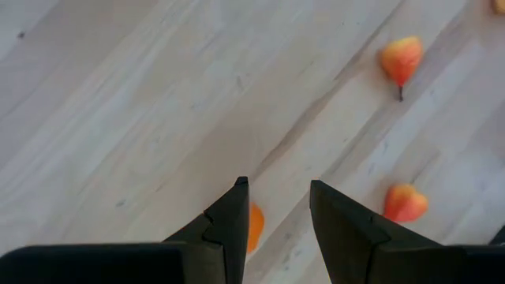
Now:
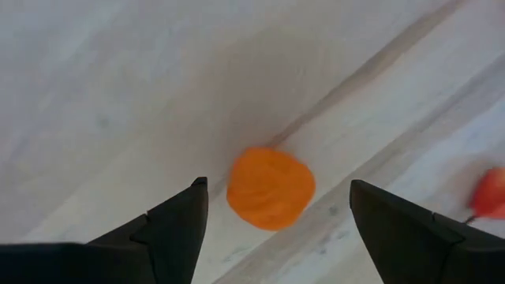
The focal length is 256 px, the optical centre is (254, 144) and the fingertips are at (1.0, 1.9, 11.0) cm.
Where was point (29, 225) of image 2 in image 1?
out of view
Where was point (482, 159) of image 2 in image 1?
[386, 178]
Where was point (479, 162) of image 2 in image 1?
[384, 180]
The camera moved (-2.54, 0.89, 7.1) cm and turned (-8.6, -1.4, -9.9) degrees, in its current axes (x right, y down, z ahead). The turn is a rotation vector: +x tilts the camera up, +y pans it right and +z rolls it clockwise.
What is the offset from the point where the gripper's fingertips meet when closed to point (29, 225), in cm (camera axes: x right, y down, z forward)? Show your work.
In image 1: out of view, so can't triangulate
Depth ≈ 13.5 cm
Right of the camera = (x − centre x) × depth / focal length = (29 − 254) × 13.5 / 256 = -11.9 cm
Down from the camera = (y − centre y) × depth / focal length = (225 − 144) × 13.5 / 256 = 4.3 cm
From the fingertips = (right, down, depth) − fingertips = (-11.9, 4.3, 13.5) − (1.0, 1.9, 11.0) = (-12.9, 2.4, 2.5) cm
Between the fingers? no
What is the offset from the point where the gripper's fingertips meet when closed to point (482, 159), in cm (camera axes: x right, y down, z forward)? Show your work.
In image 1: (386, 178)
Lens distortion: small
Without the rotation = (386, 178) rotated by (8.6, 1.4, 9.9) degrees = (387, 162)
Parallax in x = 387 − 482 = -95 px
Pixels from centre = 387 − 254 = 133 px
Depth = (focal length × move right − pixels from centre × move ahead) / parallax = (256 × (-2.54) − 133 × 7.1) / (-95) = (-650.24 − 944.3) / (-95) = -1594.54 / (-95) = 16.8 cm
Right of the camera ≈ 15.2 cm
Down from the camera ≈ 1.0 cm
From the fingertips = (right, down, depth) − fingertips = (15.2, 1.0, 16.8) − (1.0, 1.9, 11.0) = (14.2, -0.9, 5.8) cm
Between the fingers? no
